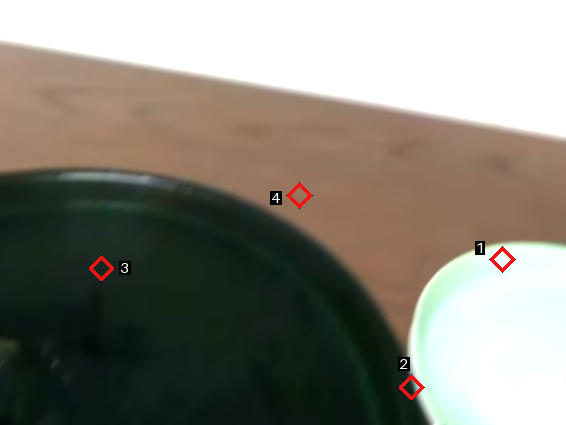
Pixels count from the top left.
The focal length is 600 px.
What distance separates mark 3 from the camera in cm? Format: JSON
{"value_cm": 36}
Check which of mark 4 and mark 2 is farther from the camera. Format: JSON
{"value": "mark 4"}
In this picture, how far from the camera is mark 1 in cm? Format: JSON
{"value_cm": 34}
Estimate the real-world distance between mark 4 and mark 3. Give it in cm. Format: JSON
{"value_cm": 15}
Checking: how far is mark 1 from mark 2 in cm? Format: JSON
{"value_cm": 10}
